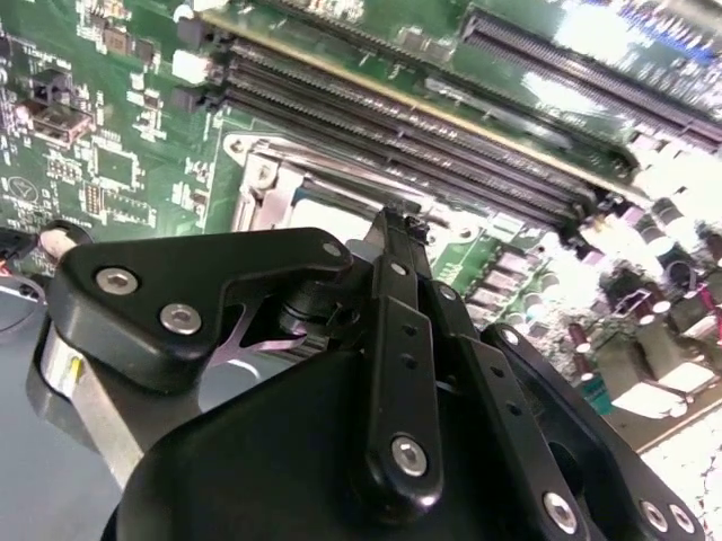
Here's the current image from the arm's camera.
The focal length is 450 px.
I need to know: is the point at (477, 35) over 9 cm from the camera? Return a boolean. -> True
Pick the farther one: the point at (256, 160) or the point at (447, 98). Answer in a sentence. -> For the point at (256, 160) versus the point at (447, 98), the deeper object is the point at (256, 160).
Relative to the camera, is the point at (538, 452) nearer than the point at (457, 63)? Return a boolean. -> True
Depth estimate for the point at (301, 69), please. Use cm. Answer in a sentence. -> The point at (301, 69) lies at roughly 14.2 cm from the camera.
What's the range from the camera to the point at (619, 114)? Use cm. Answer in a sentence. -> From the viewpoint of this photo, the point at (619, 114) is 14.4 cm away.
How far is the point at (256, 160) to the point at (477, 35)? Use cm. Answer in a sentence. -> The distance separating the point at (256, 160) and the point at (477, 35) is roughly 8.4 cm.
